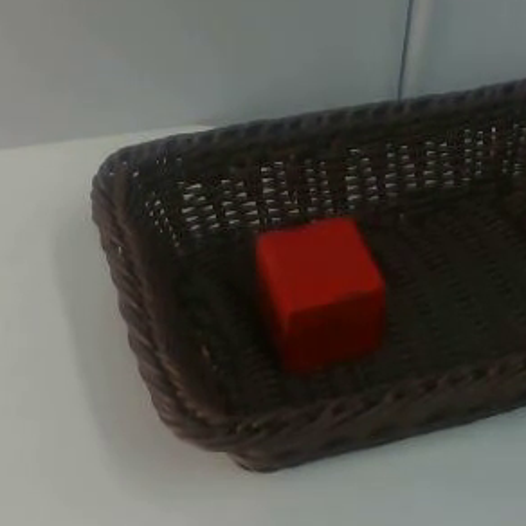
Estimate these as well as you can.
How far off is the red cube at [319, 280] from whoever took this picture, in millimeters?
The red cube at [319, 280] sits about 515 millimeters away.
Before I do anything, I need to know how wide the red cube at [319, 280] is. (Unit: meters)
It measures about 0.059 meters.
